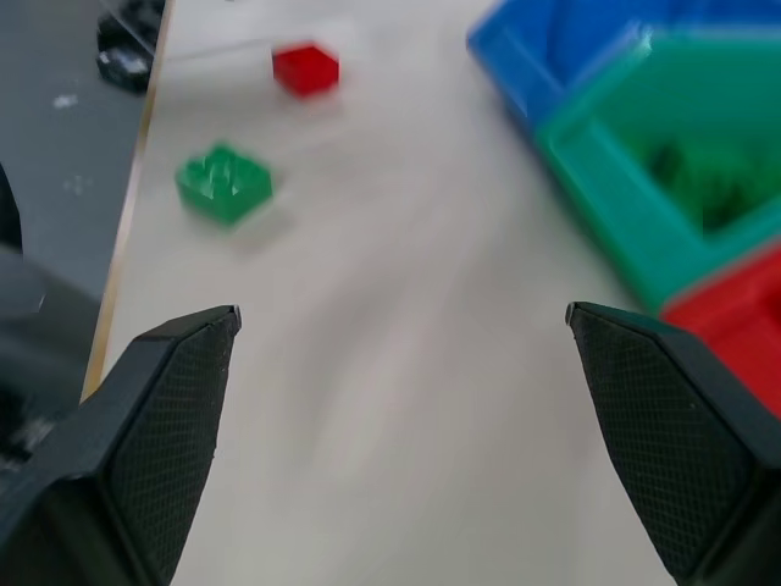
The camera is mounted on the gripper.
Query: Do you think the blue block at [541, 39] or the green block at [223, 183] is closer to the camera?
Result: green block
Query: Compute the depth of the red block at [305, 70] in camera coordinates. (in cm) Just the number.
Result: 30.2
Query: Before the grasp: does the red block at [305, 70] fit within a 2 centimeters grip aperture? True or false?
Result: false
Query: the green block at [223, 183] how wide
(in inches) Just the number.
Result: 1.5
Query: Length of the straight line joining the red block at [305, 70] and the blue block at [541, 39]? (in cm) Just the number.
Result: 15.8
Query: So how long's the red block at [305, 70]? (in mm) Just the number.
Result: 44
